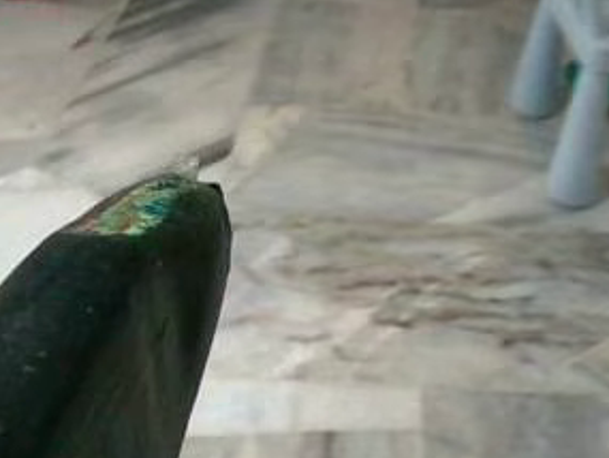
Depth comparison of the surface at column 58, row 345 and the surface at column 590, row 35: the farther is the surface at column 590, row 35.
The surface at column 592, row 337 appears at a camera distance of 113.5 cm.
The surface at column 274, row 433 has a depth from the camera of 106.3 cm.
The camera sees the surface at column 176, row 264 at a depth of 8.1 cm.
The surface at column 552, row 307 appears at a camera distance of 117.7 cm.
